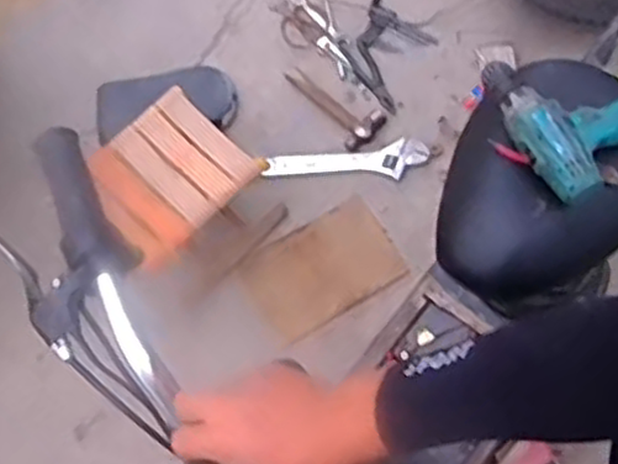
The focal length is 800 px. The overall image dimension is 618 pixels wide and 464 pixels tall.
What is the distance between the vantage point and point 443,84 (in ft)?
5.485

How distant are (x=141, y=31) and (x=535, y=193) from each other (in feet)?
3.793

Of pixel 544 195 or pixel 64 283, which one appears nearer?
pixel 64 283

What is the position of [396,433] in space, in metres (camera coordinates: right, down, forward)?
(0.056, 0.129, 0.505)

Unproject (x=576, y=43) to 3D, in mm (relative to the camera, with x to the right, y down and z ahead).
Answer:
(539, -379, 1569)

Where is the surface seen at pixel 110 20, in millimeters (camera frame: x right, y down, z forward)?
(-417, -450, 1765)

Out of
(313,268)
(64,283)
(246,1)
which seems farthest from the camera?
(246,1)

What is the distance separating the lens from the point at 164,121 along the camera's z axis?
56.25 inches

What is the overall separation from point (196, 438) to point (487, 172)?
18.31 inches

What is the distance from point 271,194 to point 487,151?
0.798 m

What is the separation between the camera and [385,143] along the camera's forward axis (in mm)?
1639

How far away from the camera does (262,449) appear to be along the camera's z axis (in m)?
0.536

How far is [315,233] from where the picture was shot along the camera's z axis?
5.243 ft

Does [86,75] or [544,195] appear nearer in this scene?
[544,195]

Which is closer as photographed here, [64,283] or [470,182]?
[64,283]

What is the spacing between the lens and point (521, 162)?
2.804 feet

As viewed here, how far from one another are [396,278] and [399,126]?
332mm

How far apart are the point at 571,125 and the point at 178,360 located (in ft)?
2.922

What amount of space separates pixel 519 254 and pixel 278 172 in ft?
2.740

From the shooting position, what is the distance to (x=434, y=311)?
1262 millimetres

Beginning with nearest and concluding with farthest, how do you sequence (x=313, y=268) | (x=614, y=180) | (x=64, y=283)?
(x=64, y=283), (x=614, y=180), (x=313, y=268)

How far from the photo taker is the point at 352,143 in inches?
64.89

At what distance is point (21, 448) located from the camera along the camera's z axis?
1527 mm
